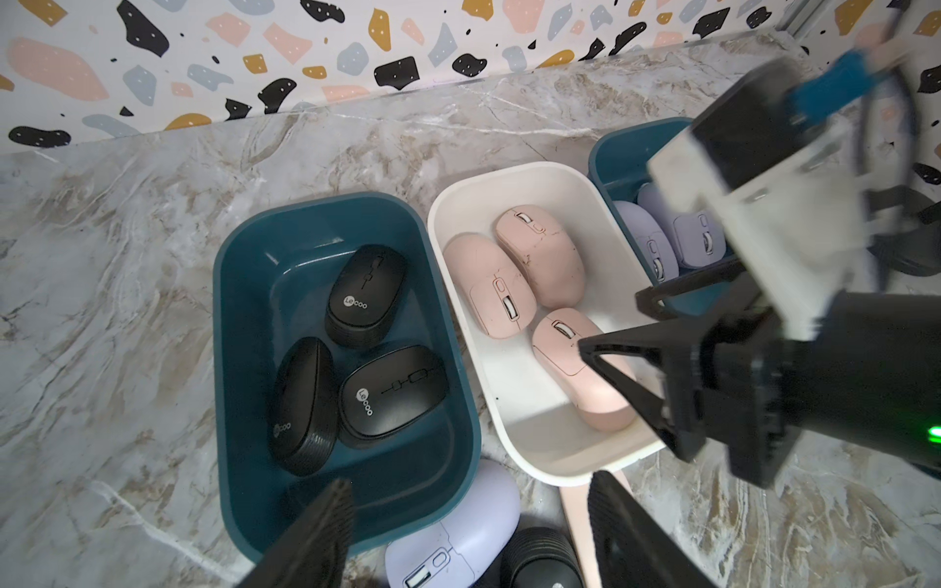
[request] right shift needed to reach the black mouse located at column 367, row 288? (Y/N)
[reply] N
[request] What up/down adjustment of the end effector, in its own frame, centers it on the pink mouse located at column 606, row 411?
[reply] 10.6 centimeters down
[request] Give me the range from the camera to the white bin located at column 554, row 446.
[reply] 27.9 centimeters
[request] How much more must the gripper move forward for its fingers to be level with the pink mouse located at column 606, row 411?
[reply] 14.2 centimeters
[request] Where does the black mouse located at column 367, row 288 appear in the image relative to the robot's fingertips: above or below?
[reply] above
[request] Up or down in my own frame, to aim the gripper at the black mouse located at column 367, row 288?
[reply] down
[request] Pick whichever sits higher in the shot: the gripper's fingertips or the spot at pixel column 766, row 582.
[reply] the gripper's fingertips
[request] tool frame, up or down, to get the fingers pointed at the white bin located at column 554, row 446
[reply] down
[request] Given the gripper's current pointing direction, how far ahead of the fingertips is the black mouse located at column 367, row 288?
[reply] 20.1 centimeters
